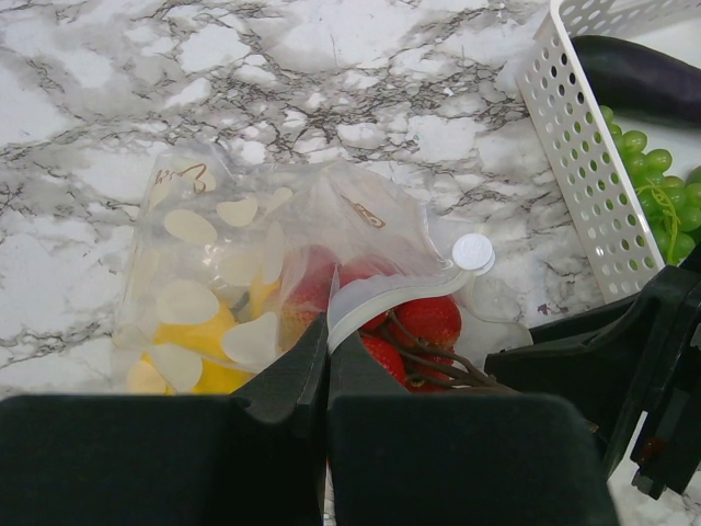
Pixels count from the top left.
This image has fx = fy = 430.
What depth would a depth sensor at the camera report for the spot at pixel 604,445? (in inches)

Approximately 7.3in

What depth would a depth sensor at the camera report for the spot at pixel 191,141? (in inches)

Approximately 13.7in

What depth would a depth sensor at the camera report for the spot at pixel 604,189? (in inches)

Approximately 11.7in

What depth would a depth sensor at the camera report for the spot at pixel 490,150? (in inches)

Approximately 14.0in

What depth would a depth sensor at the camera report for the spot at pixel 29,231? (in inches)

Approximately 13.2in

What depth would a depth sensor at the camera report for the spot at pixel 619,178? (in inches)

Approximately 10.7in

